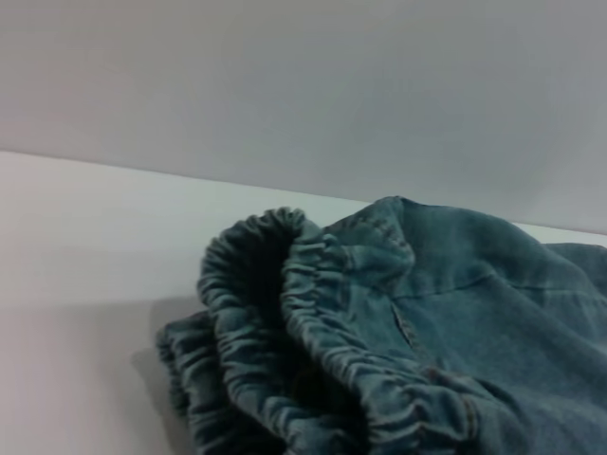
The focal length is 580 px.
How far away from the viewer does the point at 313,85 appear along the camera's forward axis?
38.2 centimetres

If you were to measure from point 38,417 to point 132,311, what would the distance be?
0.227ft

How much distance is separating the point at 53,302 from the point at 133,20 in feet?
0.505

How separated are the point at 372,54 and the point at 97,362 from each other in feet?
0.854

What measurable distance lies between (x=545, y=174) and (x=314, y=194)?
0.823 feet

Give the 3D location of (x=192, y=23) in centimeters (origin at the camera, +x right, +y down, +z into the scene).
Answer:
(-5.7, -11.4, 32.0)

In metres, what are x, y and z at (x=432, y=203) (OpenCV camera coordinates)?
(0.126, -0.024, 0.530)

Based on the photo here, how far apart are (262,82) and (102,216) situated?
129 millimetres

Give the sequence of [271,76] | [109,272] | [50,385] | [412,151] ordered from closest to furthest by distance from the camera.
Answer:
[50,385] → [109,272] → [271,76] → [412,151]

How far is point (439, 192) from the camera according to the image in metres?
0.522

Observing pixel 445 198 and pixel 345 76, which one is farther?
pixel 445 198

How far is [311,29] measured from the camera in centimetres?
35.2

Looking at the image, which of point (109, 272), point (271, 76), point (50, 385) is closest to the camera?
point (50, 385)

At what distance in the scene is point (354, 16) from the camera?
0.357 meters

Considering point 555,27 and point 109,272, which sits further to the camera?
point 555,27

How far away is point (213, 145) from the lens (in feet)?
1.263

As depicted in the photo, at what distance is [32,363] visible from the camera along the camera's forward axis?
0.223m

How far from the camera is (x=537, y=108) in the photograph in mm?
486

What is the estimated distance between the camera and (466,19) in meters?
0.392

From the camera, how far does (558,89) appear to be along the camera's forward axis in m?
0.480

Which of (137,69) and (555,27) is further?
(555,27)

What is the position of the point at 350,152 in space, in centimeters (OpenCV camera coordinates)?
(4.1, -5.9, 43.9)

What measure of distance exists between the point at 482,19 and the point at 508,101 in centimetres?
9.2
